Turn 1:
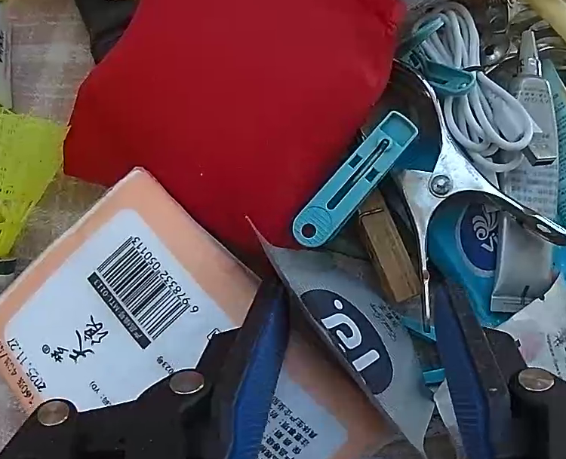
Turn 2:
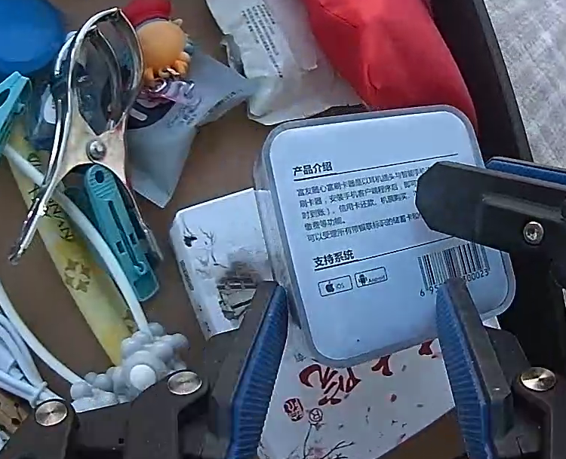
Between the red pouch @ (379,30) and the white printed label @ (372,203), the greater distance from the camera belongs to the red pouch.
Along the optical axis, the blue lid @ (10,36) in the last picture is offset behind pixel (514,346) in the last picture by 6.9 cm.
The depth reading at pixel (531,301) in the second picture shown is 19.9 cm.
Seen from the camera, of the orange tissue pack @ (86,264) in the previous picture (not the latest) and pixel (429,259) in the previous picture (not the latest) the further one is pixel (429,259) in the previous picture (not the latest).
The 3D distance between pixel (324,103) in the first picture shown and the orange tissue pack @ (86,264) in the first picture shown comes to 8.5 cm.
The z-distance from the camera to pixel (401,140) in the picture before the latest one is 14.4 cm.
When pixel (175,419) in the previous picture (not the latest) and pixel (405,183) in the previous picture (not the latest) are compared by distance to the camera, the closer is pixel (175,419) in the previous picture (not the latest).
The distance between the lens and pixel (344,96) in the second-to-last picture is 13.9 cm.
